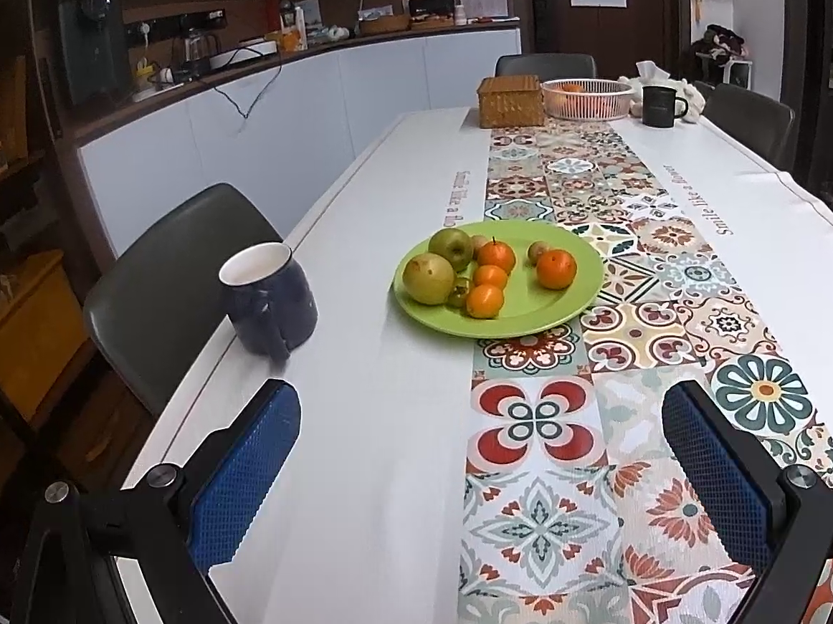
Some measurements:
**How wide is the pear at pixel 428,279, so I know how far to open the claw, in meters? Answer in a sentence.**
The pear at pixel 428,279 is approximately 0.051 m in width.

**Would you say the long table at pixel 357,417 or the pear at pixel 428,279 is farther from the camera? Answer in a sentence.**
As for the long table at pixel 357,417 and the pear at pixel 428,279, the farther away is the pear.

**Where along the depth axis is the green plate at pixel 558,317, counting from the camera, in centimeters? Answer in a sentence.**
In camera coordinates, the green plate at pixel 558,317 has a depth of 39.5 cm.

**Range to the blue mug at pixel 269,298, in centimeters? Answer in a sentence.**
The z-distance from the camera to the blue mug at pixel 269,298 is 36.8 cm.

